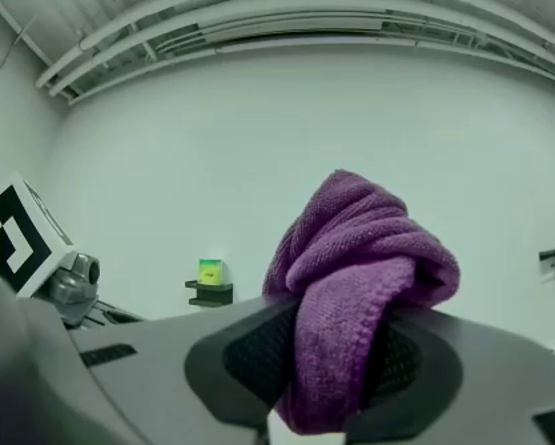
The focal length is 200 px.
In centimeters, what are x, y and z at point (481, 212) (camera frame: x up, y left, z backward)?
(1.2, -97.5, -67.7)

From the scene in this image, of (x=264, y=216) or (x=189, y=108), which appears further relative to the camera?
(x=189, y=108)

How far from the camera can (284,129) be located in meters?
0.96

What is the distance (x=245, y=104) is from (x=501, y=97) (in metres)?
1.78

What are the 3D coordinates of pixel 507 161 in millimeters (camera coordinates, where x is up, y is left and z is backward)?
(303, -1295, -653)

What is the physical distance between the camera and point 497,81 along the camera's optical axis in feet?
2.32

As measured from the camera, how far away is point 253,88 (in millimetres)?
1059

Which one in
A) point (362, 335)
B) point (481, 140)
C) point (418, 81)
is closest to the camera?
point (362, 335)

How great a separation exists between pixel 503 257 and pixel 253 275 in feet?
3.96

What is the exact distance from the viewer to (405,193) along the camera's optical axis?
2.570 ft

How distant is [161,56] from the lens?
3.850 feet

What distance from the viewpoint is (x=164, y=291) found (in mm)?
958

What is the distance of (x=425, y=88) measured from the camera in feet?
2.72

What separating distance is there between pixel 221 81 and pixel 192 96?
0.697 feet

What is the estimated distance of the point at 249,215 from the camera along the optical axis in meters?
0.93

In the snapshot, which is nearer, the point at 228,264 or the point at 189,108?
the point at 228,264

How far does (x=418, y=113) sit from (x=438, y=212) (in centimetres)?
56.5

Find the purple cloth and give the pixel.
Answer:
(354, 299)
